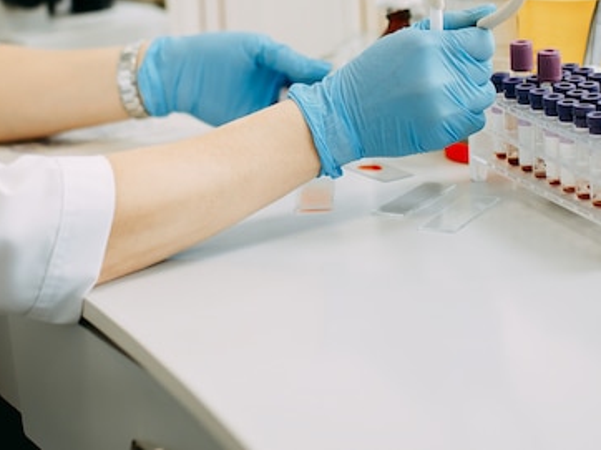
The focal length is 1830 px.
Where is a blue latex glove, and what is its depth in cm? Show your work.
Position in the image: (402, 93)
Opposite edges: (312, 135), (493, 50)
Size in the image = √((493 - 312)² + (135 - 50)²) = 200 px
Actual size ≈ 14.3 cm
Depth = focal length × actual size / size in the image = 1830 × 14.3 / 200 = 130.8 cm
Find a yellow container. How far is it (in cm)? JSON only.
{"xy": [576, 9], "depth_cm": 142.9}
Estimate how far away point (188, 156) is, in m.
1.281
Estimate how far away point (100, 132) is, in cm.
161.3
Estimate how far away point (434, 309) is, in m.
1.169
